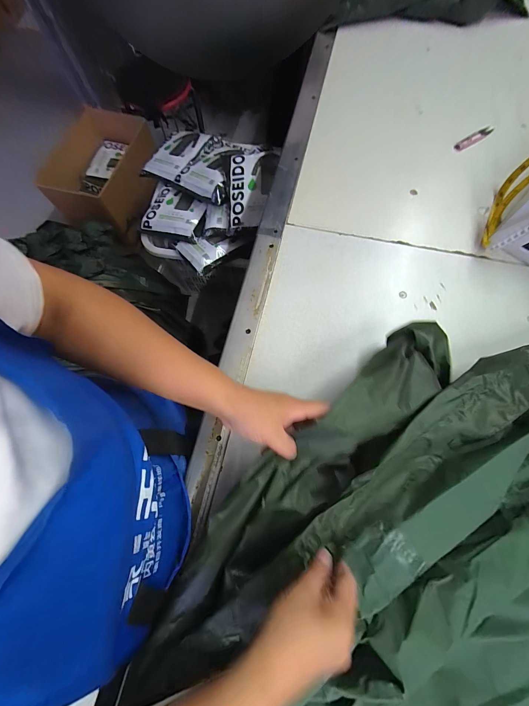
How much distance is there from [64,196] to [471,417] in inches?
61.94

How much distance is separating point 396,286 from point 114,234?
98.7 cm

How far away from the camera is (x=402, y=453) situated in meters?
0.342

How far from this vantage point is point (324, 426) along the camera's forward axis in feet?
1.050

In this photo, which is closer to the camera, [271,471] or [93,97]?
[271,471]

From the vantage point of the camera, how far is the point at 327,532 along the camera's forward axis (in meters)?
0.321

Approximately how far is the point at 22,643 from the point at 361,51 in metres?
1.185

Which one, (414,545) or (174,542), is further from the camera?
(174,542)

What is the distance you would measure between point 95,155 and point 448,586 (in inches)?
69.63

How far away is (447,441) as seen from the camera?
1.161 feet

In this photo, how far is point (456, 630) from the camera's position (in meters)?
0.286

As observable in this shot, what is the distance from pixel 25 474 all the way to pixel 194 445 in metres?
0.297

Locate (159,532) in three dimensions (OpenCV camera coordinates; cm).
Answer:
(-11.3, 19.3, 31.3)

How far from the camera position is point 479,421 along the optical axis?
0.352 meters

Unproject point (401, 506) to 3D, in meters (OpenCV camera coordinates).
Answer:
(0.154, 0.173, 0.325)

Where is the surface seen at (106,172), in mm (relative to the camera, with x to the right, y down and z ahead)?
(-710, -812, 1297)

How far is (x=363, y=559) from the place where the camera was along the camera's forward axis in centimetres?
32.4

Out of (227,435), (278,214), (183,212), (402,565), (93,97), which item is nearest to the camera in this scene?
(402,565)

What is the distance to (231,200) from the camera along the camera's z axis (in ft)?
3.169

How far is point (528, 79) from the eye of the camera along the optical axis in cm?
82.3

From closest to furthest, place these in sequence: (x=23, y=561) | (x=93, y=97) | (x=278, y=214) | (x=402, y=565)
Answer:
(x=23, y=561) < (x=402, y=565) < (x=278, y=214) < (x=93, y=97)

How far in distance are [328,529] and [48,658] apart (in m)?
0.255

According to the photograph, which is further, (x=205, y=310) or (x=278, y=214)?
(x=205, y=310)
